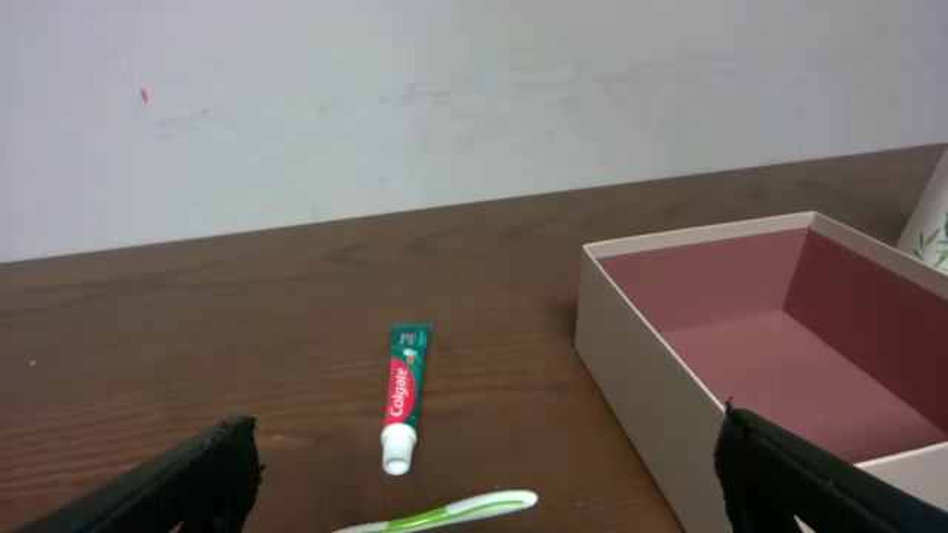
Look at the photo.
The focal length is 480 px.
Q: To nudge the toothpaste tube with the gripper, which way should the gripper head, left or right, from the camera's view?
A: left
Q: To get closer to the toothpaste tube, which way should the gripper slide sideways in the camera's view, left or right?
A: left
